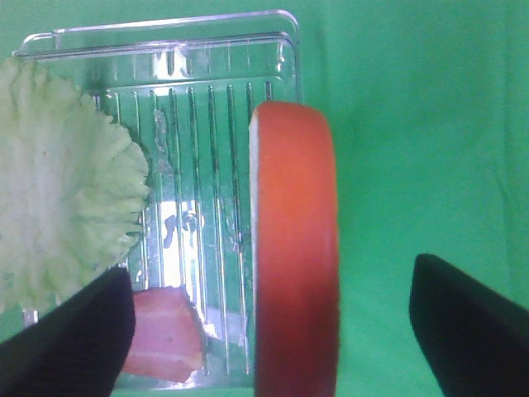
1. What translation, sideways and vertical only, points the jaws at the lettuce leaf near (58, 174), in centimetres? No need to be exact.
In the wrist camera view, aligning the jaws with the lettuce leaf near (58, 174) takes a move of 10 centimetres left and 0 centimetres up.
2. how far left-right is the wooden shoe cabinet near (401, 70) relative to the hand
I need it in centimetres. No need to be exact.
No wooden shoe cabinet in view, so I can't say.
